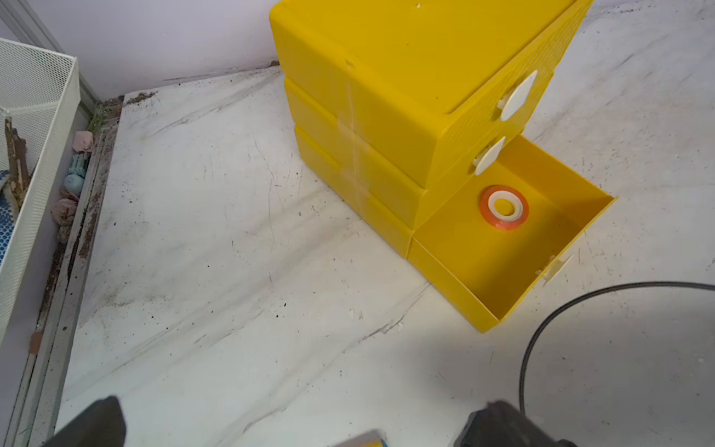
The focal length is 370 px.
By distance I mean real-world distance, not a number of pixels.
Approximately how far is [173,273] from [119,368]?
12.0cm

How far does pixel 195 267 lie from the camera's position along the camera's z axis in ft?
1.506

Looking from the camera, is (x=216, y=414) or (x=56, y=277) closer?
(x=216, y=414)

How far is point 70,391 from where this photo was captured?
39.1 cm

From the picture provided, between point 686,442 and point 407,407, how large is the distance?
0.244 meters

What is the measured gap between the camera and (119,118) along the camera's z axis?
597 millimetres

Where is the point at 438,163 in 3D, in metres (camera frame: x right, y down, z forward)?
(0.060, -0.044, 0.300)

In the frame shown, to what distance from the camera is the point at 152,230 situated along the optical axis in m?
0.483

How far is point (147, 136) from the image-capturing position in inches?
21.97

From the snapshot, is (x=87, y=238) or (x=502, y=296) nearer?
(x=502, y=296)

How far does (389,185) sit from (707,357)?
35.0cm

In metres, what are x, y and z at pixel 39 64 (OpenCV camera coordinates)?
(-0.362, -0.170, 0.367)

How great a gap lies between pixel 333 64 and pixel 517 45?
142 mm

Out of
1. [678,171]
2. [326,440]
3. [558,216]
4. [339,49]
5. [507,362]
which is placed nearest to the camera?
[339,49]

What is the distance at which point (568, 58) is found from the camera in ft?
1.985

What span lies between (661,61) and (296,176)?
551 millimetres

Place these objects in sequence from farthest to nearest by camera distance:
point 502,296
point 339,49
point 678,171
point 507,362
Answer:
point 678,171
point 502,296
point 507,362
point 339,49

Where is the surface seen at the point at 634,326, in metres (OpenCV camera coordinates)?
(0.280, 0.099, 0.432)

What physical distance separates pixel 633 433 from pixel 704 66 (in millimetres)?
495

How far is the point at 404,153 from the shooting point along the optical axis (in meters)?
0.308

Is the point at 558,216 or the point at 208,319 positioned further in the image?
the point at 558,216

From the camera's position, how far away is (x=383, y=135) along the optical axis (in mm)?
315

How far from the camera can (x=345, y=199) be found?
48.2 cm
